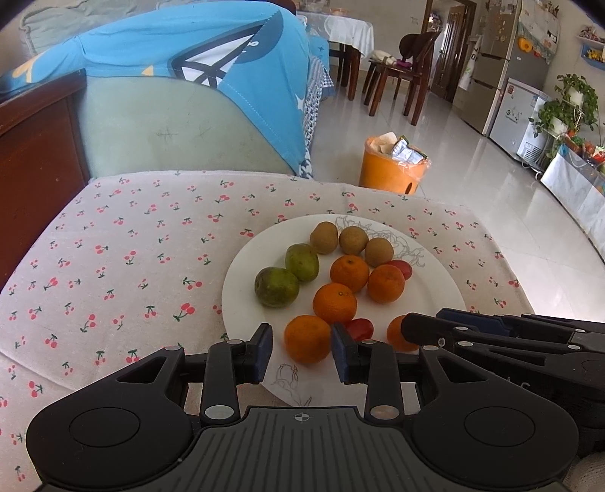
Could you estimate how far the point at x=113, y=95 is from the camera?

About 10.0 in.

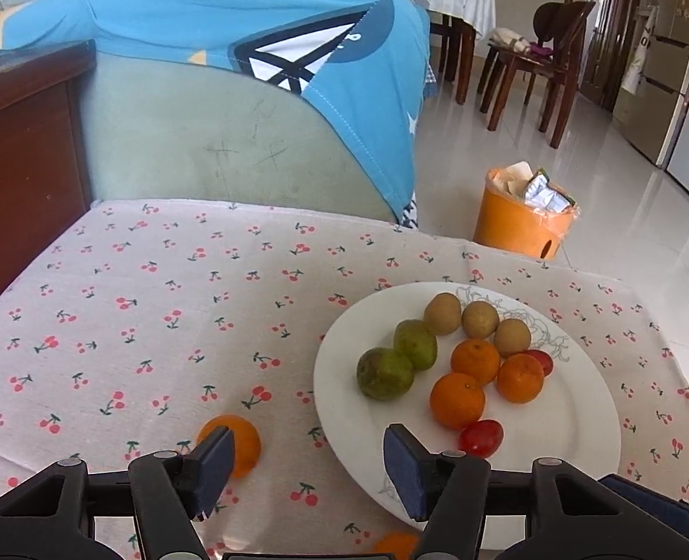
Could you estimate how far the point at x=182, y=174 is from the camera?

About 15.5 in.

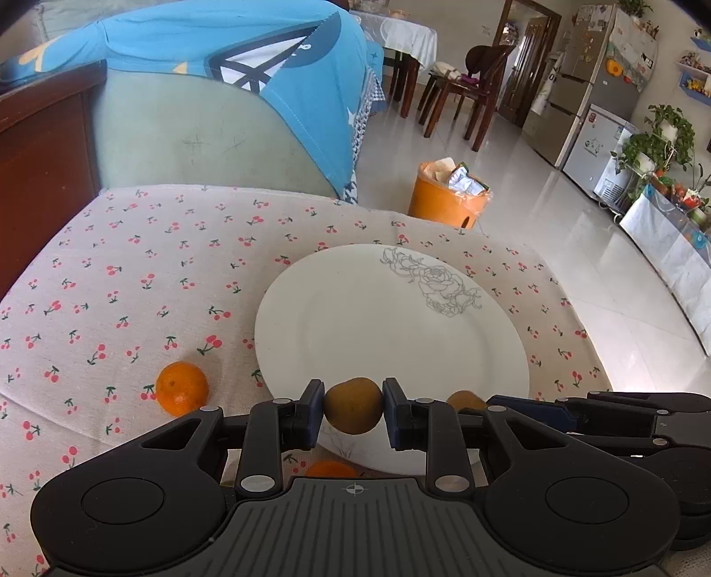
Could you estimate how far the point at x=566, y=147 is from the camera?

About 88.7 in.

